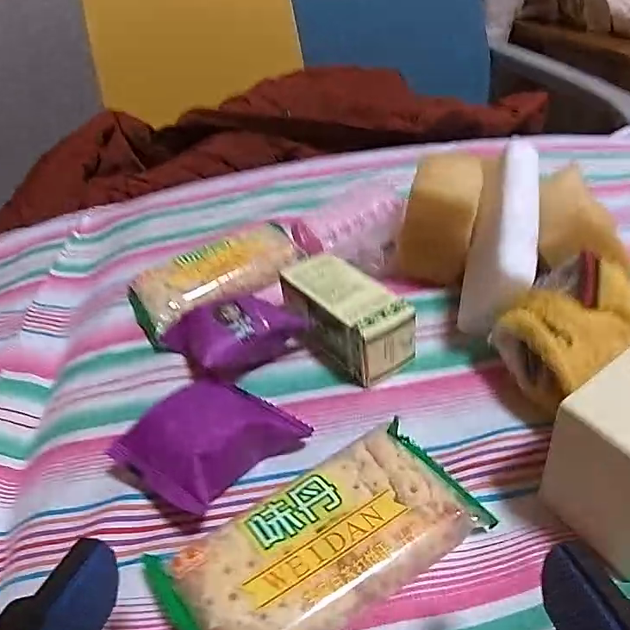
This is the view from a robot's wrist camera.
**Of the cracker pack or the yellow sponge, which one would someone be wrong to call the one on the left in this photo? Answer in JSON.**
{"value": "the yellow sponge"}

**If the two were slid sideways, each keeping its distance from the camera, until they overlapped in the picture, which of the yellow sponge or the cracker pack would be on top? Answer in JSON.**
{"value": "the cracker pack"}

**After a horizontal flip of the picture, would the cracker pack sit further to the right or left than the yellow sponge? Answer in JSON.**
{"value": "right"}

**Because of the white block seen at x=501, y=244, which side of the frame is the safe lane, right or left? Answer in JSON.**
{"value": "left"}

